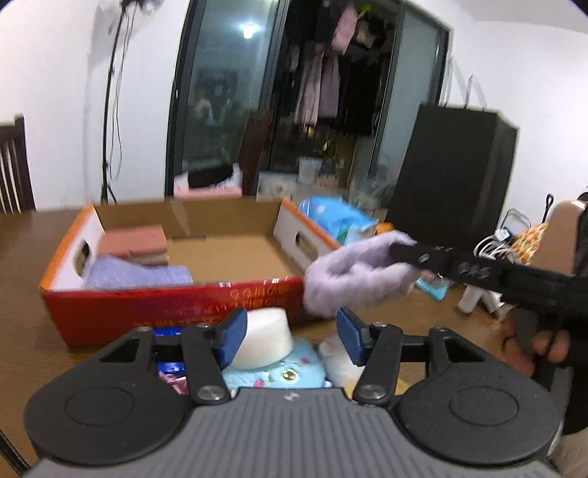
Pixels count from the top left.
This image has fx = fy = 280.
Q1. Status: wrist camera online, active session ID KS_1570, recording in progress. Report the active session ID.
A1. KS_1570

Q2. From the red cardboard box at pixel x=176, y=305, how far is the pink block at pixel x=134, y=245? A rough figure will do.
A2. Around 16 cm

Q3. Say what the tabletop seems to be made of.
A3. Wood

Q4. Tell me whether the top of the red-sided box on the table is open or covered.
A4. Open

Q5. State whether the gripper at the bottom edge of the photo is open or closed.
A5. Open

